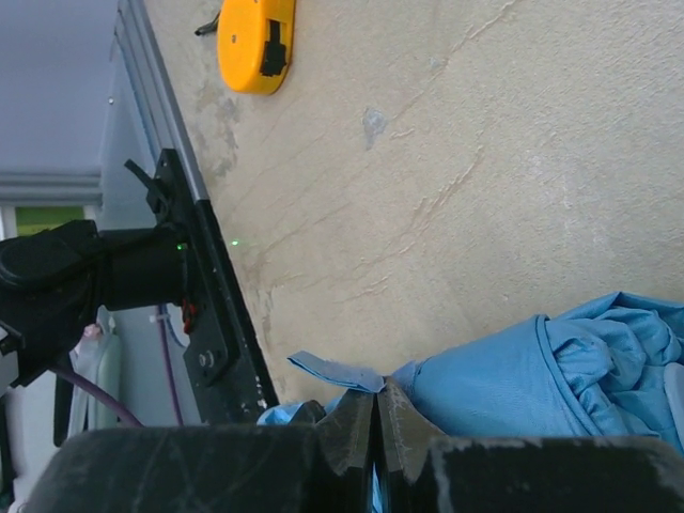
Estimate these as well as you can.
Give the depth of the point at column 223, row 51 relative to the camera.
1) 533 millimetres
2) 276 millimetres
2
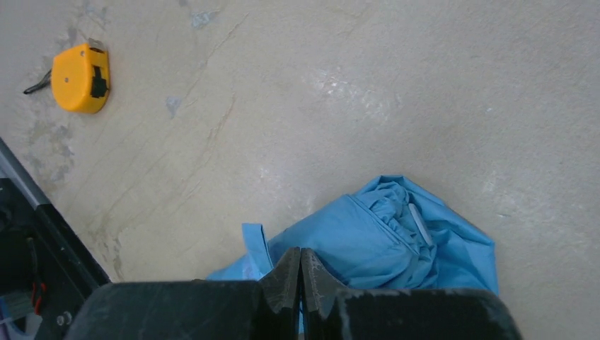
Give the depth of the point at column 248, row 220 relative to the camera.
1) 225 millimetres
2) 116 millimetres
1
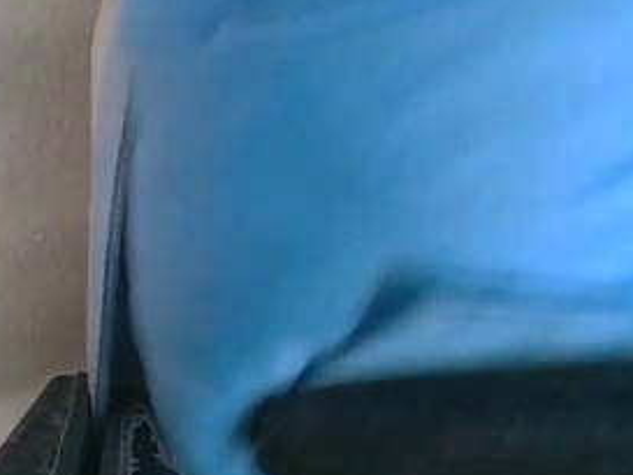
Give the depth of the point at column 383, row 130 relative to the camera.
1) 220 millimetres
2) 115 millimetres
2
